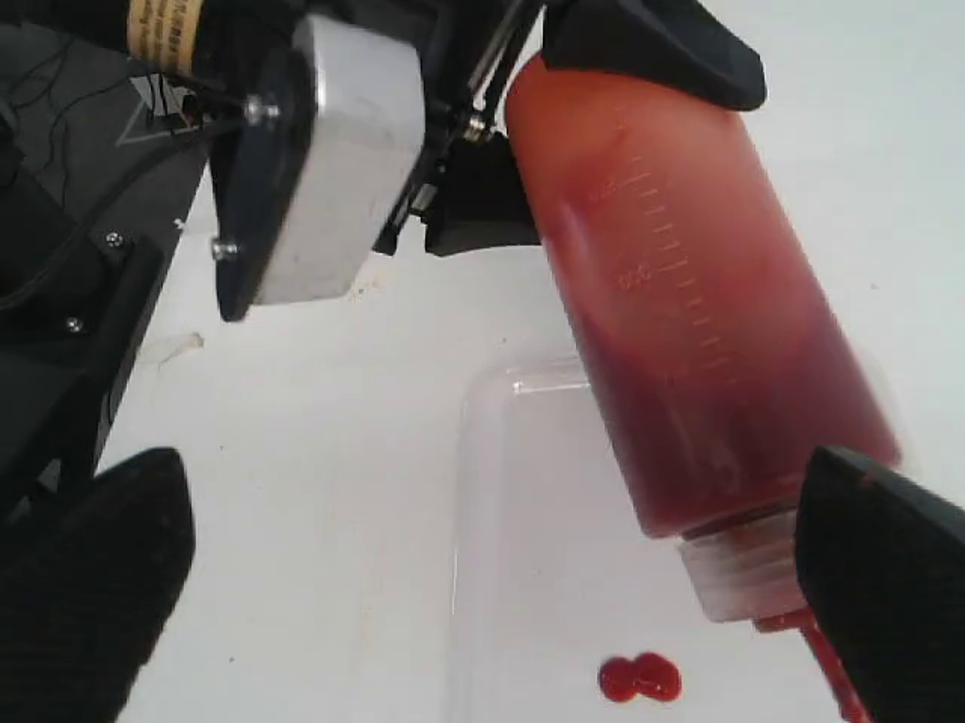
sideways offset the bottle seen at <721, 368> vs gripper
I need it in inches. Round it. 2 to the right
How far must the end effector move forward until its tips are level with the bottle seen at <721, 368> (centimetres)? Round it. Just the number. 3
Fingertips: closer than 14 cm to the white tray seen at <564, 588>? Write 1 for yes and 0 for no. 0
